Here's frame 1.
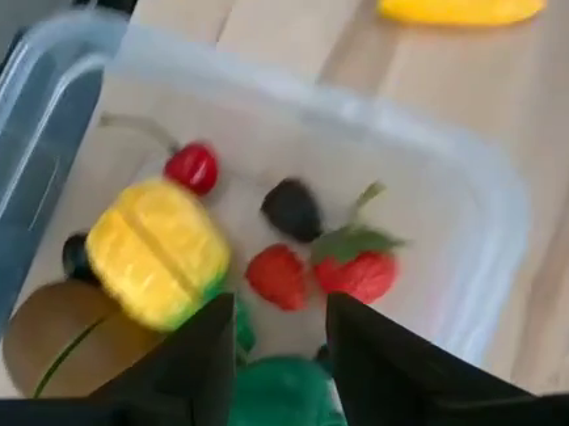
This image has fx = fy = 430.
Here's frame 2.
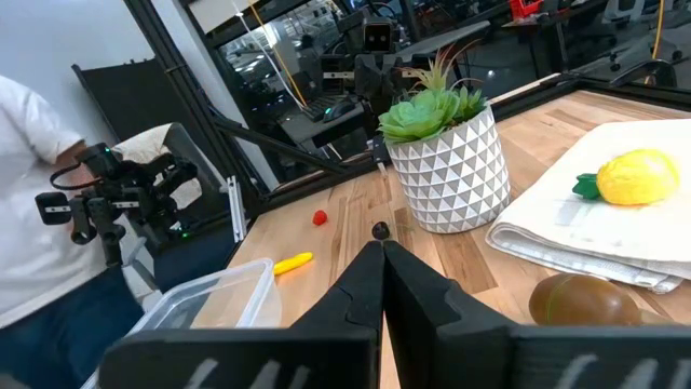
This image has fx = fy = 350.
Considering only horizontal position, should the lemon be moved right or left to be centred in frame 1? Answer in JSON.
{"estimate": "right"}

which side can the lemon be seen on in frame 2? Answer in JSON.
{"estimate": "right"}

